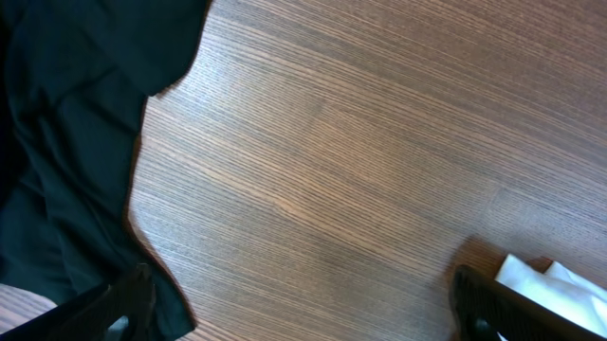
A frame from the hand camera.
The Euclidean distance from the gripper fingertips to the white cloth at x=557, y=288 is 29.2 cm.
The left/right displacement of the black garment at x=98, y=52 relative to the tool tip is 15.6 cm left.
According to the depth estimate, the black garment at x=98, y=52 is 23.2 cm from the camera.
